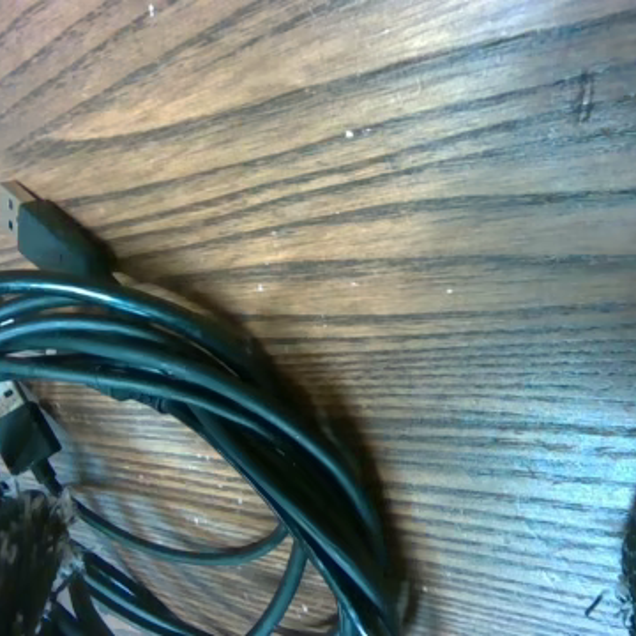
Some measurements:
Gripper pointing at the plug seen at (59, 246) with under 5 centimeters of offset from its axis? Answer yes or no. no
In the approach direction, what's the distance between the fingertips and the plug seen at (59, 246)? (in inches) 2.2 inches
